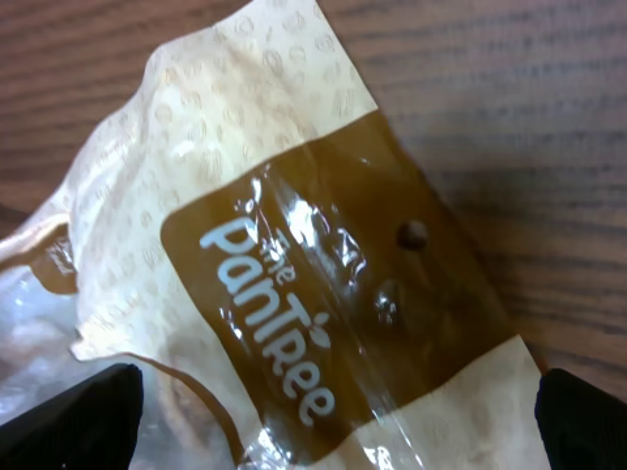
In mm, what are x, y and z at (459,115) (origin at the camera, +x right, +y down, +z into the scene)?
(39, -32, 111)

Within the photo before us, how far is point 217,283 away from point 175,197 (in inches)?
0.98

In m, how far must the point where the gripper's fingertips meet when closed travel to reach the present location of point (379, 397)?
0.019

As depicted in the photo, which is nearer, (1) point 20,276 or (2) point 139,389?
(2) point 139,389

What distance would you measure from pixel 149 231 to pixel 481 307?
91 mm

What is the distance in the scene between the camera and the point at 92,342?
12.3 cm

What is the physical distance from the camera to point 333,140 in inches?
4.64

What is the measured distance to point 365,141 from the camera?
11.8 cm

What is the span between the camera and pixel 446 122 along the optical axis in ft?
0.369

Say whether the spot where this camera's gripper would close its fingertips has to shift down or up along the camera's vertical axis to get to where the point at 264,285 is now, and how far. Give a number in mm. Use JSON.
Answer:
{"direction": "up", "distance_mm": 21}

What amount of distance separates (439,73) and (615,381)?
93mm

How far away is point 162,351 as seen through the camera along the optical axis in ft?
0.387

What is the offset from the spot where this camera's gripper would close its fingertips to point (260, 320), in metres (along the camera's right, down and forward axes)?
(-0.020, -0.012, 0.016)

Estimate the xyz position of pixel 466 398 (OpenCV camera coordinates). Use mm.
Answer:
(41, 43, 109)

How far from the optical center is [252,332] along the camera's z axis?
11.1 centimetres

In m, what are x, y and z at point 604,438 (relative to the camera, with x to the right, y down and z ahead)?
(0.050, 0.035, 0.068)

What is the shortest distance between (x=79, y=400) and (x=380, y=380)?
6.7 centimetres

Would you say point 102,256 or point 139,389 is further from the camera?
point 102,256

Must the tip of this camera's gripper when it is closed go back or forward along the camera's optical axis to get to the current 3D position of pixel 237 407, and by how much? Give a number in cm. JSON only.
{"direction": "forward", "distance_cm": 2.1}

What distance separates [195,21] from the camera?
136mm

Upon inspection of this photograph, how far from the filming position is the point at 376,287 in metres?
0.111

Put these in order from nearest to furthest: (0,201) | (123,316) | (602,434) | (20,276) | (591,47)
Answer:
(602,434), (591,47), (123,316), (20,276), (0,201)

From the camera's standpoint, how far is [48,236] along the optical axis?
0.486 feet

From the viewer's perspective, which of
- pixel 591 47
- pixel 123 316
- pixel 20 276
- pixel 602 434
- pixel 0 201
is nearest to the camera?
pixel 602 434

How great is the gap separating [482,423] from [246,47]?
12.3 centimetres

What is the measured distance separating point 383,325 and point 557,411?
4.3cm

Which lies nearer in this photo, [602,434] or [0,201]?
[602,434]
